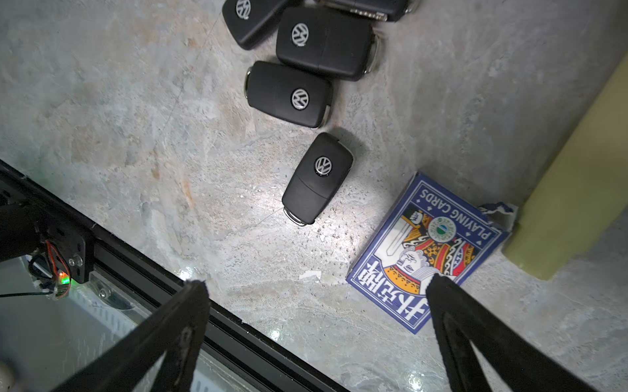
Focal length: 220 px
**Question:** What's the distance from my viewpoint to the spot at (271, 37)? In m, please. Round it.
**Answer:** The spot at (271, 37) sits about 0.18 meters away.

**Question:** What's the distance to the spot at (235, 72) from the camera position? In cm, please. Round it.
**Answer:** Maybe 19 centimeters.

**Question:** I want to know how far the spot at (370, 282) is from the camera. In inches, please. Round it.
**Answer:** 6 inches, roughly.

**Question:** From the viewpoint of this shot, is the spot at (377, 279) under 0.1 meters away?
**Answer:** No

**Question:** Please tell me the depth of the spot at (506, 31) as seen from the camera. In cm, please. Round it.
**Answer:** I'd say 13 centimeters.

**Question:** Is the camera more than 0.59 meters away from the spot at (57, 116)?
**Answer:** No

